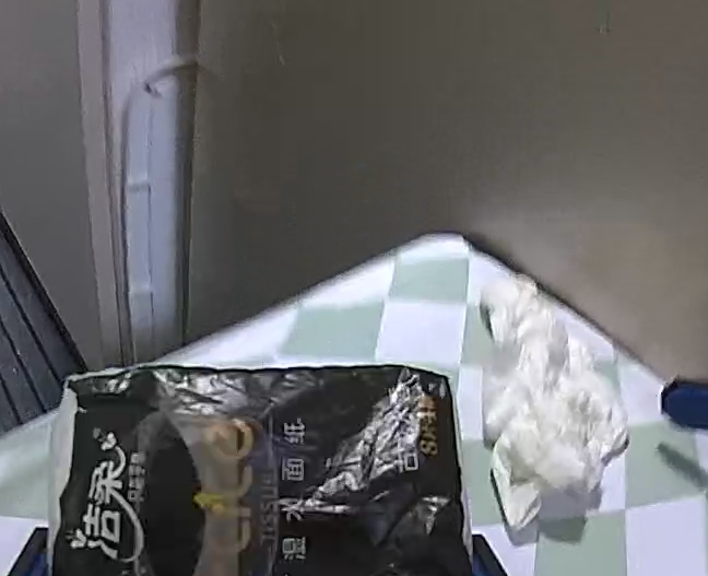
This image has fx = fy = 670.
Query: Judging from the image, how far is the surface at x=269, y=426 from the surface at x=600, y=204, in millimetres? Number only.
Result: 173
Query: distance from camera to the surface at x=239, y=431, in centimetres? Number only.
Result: 10.8
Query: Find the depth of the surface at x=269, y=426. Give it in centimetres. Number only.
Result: 11.0
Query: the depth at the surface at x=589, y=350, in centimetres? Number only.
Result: 23.5
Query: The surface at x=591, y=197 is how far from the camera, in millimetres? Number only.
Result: 238
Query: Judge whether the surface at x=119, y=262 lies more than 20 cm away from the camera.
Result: Yep
